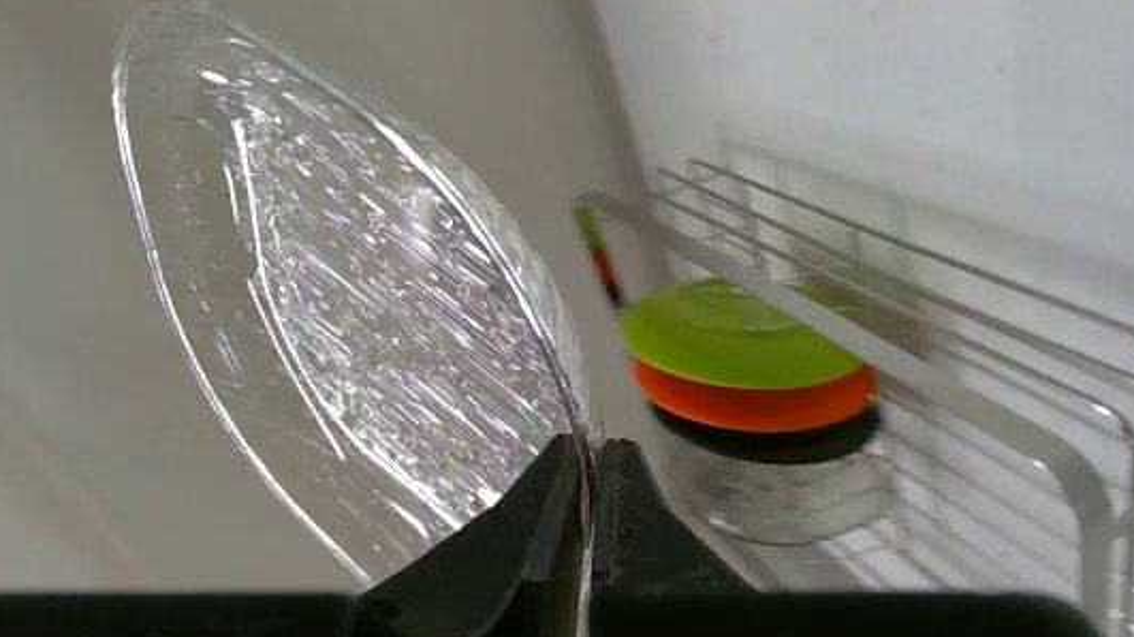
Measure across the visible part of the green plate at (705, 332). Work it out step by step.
Real span ≈ 13.3 cm
Edges: (632, 306), (841, 375)
Span in the image = √((841 - 632)² + (375 - 306)²) = 220 px
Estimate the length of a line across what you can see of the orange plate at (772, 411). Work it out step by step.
Real span ≈ 13.1 cm
Edges: (647, 396), (871, 400)
Span in the image = √((871 - 647)² + (400 - 396)²) = 224 px
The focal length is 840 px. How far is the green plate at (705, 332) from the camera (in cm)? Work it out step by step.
Distance from the camera = focal length × real span / span in the image = 840 × 13.3 / 220 = 50.8 cm
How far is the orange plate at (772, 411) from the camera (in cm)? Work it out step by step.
Distance from the camera = focal length × real span / span in the image = 840 × 13.1 / 224 = 49.1 cm
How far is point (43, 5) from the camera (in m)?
0.513
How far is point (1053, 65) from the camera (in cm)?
32.0
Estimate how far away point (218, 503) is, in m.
0.700
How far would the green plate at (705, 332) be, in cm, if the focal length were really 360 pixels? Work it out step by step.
Distance from the camera = focal length × real span / span in the image = 360 × 13.3 / 220 = 21.8 cm
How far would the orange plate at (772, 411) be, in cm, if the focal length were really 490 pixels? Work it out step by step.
Distance from the camera = focal length × real span / span in the image = 490 × 13.1 / 224 = 28.7 cm
